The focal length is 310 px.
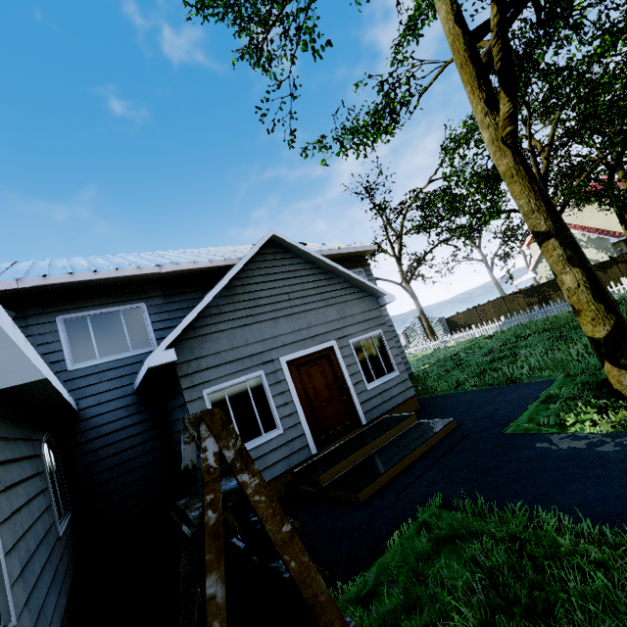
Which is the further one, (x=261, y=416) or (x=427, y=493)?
(x=261, y=416)

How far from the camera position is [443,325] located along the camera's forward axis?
3581 centimetres

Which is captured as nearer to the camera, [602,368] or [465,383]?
[602,368]

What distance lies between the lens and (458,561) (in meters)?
3.10

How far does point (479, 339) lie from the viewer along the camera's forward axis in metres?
20.7

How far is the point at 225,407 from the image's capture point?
20.7ft

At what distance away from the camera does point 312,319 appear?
8.06m

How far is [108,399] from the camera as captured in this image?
25.4 ft

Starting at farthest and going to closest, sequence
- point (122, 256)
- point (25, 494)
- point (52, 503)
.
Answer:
1. point (122, 256)
2. point (52, 503)
3. point (25, 494)

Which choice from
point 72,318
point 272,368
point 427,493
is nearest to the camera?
point 427,493

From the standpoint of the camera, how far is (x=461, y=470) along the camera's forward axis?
15.7 ft

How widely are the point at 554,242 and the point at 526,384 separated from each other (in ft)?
12.9

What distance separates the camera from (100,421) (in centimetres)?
752

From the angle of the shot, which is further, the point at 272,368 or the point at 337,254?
the point at 337,254

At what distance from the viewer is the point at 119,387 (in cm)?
795

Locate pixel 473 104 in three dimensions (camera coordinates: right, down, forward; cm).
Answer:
(300, -392, 588)

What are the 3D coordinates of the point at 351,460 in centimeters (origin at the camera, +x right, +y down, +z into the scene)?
(75, 293, 623)

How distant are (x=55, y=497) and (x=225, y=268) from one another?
687 centimetres

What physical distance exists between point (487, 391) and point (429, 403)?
5.44 ft

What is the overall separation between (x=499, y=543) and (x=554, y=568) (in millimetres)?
520

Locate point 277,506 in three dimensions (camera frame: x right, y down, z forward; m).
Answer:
(-0.19, 1.04, 1.68)

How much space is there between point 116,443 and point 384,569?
6.94 metres

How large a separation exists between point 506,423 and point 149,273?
918cm
